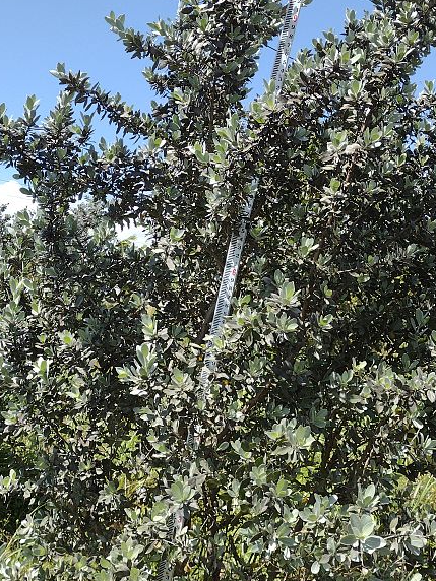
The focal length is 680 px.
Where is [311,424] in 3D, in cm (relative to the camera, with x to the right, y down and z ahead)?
(33, 47, 237)

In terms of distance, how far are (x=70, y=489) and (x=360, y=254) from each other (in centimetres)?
141

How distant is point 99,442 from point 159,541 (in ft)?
1.48

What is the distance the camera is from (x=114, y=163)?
8.80ft

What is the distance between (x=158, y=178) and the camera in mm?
2731

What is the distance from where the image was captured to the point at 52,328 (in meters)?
2.63

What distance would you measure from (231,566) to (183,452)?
1.97 feet

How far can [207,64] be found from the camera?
2751 mm

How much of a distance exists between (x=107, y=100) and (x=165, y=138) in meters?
0.33

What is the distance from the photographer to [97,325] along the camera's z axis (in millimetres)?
2560

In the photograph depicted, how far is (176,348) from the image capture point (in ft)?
8.42

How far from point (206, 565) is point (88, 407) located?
712 millimetres

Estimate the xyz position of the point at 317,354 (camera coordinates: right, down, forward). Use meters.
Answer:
(0.36, 0.23, 2.45)

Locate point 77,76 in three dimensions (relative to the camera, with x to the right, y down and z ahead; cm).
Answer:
(-57, -87, 275)

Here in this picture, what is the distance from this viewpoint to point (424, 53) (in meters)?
2.56

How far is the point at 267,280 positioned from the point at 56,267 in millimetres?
827

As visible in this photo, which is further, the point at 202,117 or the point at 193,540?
the point at 202,117

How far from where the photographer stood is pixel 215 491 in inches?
100

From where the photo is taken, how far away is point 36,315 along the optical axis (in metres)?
2.61
